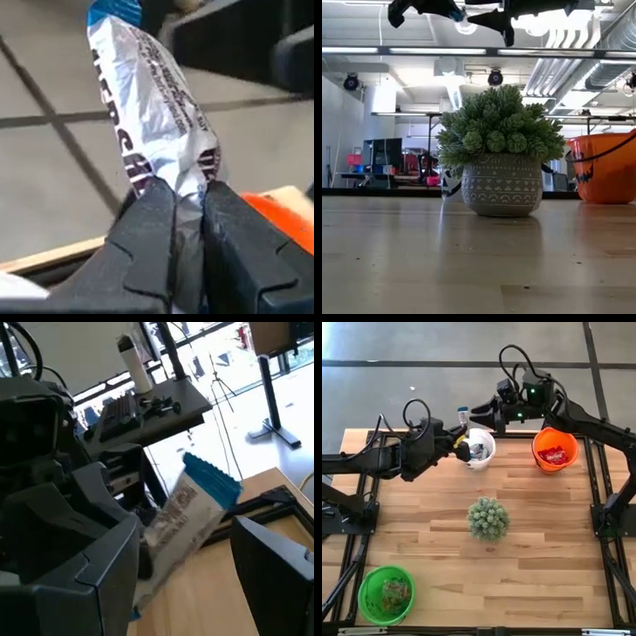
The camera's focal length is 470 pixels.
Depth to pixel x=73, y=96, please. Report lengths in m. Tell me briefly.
Close to 2.53 metres.

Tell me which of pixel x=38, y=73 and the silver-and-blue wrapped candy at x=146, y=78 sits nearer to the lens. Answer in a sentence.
The silver-and-blue wrapped candy at x=146, y=78 is nearer the lens.

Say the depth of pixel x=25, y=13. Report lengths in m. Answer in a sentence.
I'd say 3.12 metres.

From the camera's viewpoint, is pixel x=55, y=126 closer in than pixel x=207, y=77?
yep

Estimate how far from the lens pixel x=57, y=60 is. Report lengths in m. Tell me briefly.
2.77 metres or so.

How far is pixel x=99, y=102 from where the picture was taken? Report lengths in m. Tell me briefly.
Close to 2.58 metres.

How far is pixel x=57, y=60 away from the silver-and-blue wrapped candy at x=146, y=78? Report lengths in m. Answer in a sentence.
It comes to 2.80 metres.

